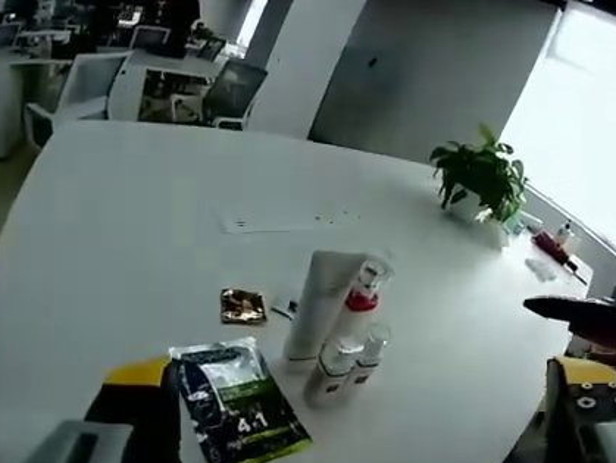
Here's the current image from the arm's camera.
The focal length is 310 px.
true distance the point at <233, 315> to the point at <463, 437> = 0.4 m.
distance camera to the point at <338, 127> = 3.7 m.
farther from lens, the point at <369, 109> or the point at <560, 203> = The point at <369, 109>.
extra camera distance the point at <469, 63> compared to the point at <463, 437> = 2.0 m.
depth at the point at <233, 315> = 0.4 m.
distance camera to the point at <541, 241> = 1.2 m.
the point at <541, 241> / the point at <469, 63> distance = 2.0 m.
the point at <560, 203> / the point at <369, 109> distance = 2.3 m.
